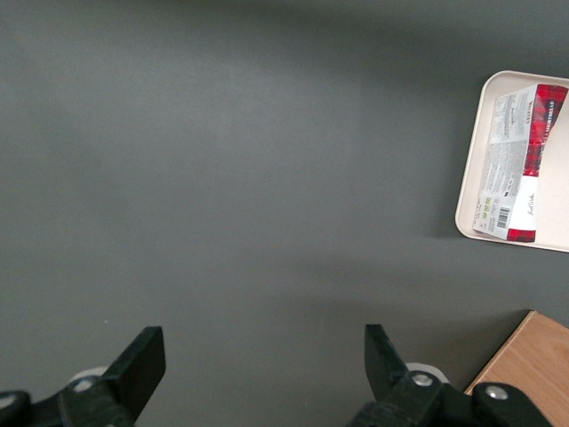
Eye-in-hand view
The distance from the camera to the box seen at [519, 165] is 47.0 centimetres.
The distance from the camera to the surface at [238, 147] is 56.1 centimetres.
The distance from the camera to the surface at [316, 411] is 62.4 centimetres.
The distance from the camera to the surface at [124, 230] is 58.7 centimetres.
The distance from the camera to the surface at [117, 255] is 59.4 centimetres.
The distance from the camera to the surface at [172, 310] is 60.5 centimetres.
